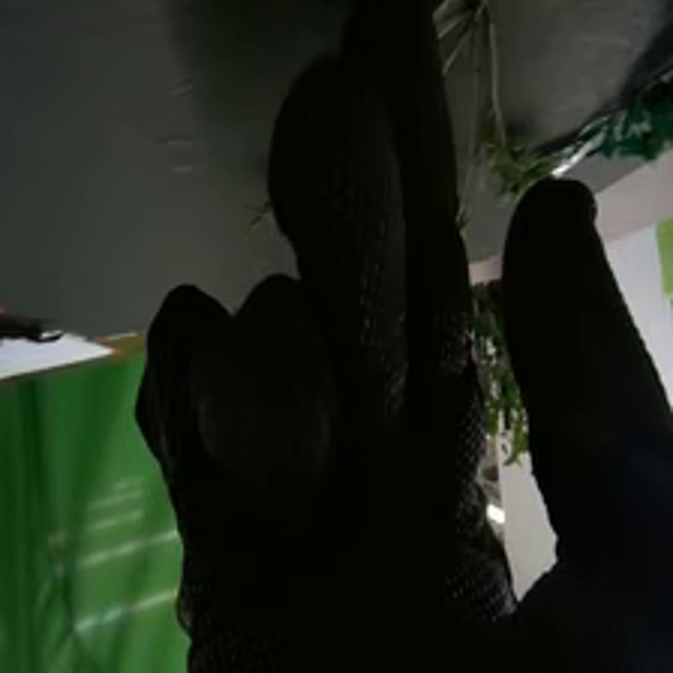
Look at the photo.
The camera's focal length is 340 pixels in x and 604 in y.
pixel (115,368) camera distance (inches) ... 46.5
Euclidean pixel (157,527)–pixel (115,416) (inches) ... 10.4
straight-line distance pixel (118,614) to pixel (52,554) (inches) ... 9.2
